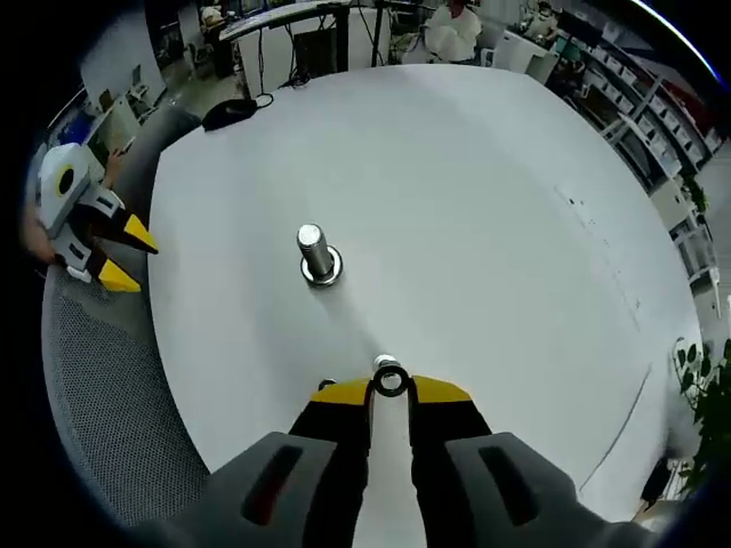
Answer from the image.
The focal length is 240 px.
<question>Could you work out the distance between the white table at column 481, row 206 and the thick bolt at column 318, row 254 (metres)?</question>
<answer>0.198 metres</answer>
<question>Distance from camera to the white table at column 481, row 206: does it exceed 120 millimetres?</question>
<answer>yes</answer>
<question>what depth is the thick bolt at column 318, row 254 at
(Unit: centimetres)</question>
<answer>16.4 centimetres</answer>
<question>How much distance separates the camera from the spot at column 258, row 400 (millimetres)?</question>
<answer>167 millimetres</answer>
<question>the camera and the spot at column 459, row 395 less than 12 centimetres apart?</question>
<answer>yes</answer>
